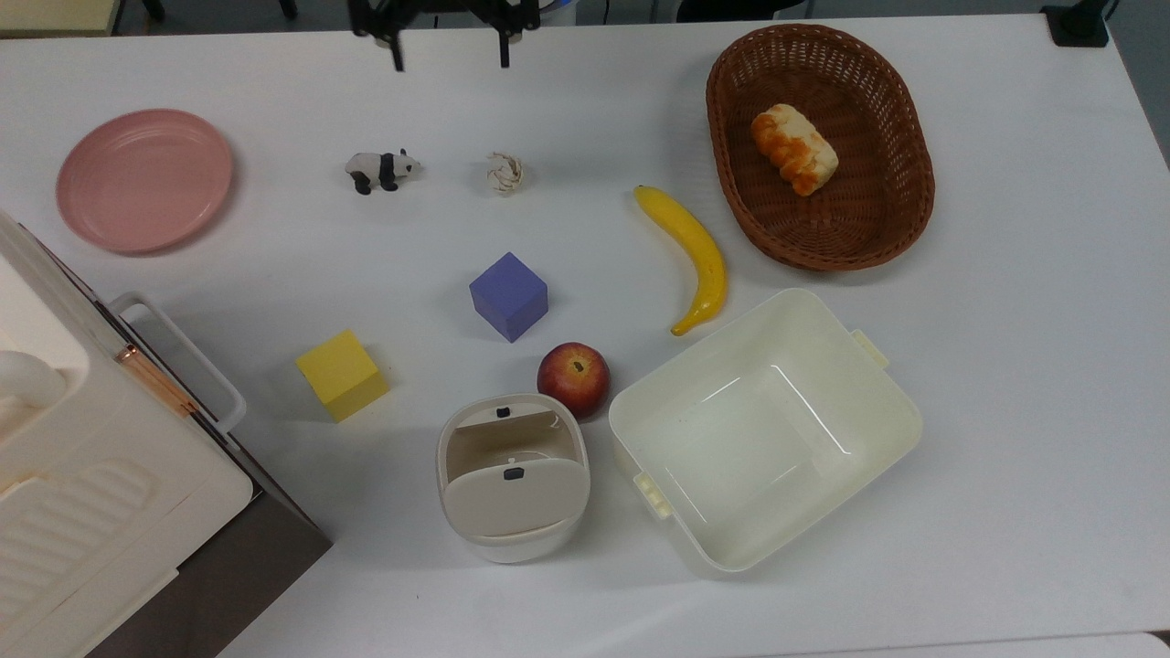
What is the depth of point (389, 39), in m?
0.650
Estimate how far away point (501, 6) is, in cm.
65.6
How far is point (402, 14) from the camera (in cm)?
62.1
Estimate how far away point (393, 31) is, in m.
0.643
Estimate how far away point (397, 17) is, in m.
0.624
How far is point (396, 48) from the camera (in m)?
0.661
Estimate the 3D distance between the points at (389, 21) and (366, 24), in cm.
1.9
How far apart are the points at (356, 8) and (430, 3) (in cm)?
5.7
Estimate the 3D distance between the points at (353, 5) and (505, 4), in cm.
11.8
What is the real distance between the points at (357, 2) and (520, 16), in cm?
12.3
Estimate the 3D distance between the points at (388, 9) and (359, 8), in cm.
3.5
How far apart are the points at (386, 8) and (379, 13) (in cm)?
0.6
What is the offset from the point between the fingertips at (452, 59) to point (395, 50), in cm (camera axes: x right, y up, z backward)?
-4.1, -0.3, 3.1
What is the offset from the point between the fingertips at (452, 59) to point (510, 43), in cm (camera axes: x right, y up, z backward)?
5.2, 0.7, 2.1
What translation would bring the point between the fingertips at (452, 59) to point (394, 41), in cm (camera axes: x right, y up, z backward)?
-4.0, 0.1, 4.1
